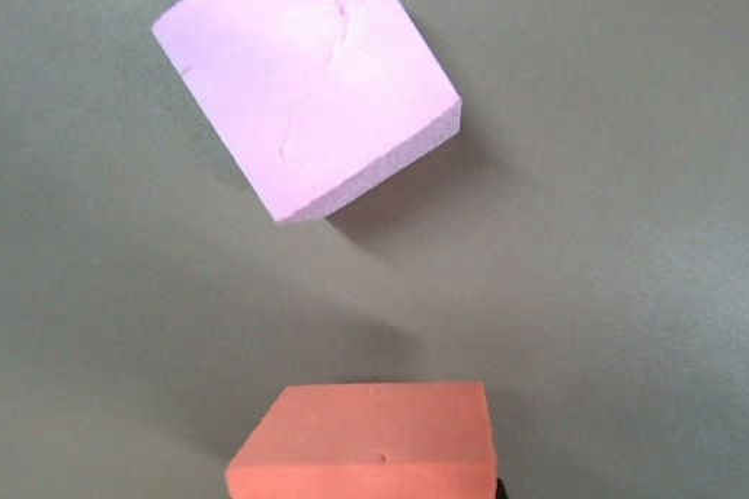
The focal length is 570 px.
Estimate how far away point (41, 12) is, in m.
0.209
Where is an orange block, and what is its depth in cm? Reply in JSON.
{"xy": [361, 483], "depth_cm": 12.8}
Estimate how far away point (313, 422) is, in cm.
15.2
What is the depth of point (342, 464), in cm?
12.7
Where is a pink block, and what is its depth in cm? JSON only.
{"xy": [311, 73], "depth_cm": 14.7}
